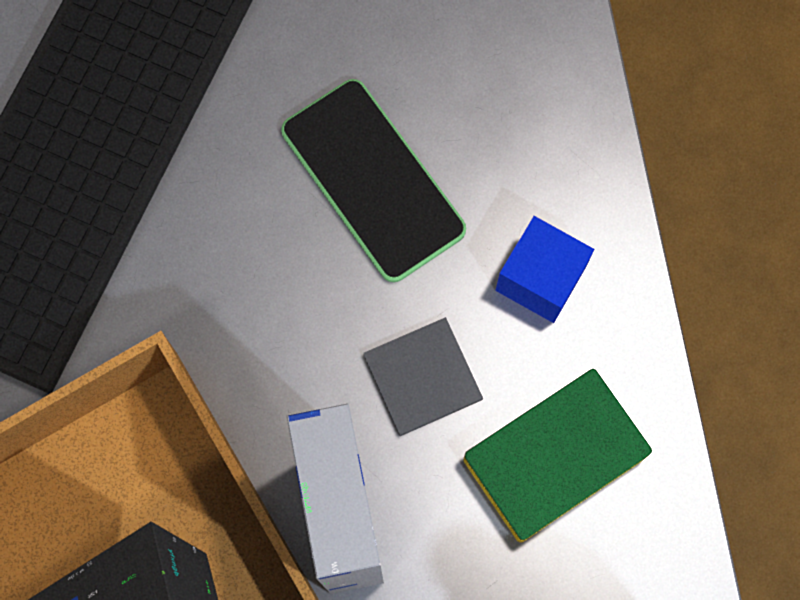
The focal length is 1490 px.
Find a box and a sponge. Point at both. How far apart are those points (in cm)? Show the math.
Box: pixel (334, 499), depth ≈ 87.5 cm
Sponge: pixel (557, 454), depth ≈ 104.2 cm
Difference in the image plane ≈ 14.9 cm
Depth difference = 104.2 − 87.5 = 16.7 cm
Straight-line distance = √(difference in the image plane² + depth difference²) = √(14.9² + 16.7²) = 22.4 cm
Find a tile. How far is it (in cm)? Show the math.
Position in the image: (423, 376)
Edges: (381, 394), (464, 358)
Size in pixels = √((464 − 381)² + (394 − 358)²) = 90 px
Actual size ≈ 6.6 cm
Depth = focal length × actual size ÷ size in pixels = 1490 × 6.6 ÷ 90 = 109.3 cm
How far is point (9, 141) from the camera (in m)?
1.107
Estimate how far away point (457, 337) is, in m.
1.089
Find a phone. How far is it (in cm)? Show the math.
Position in the image: (373, 180)
Edges: (317, 100), (430, 259)
Size in pixels = √((430 − 317)² + (259 − 100)²) = 195 px
Actual size ≈ 15.0 cm
Depth = focal length × actual size ÷ size in pixels = 1490 × 15.0 ÷ 195 = 114.6 cm
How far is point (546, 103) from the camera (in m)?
1.133
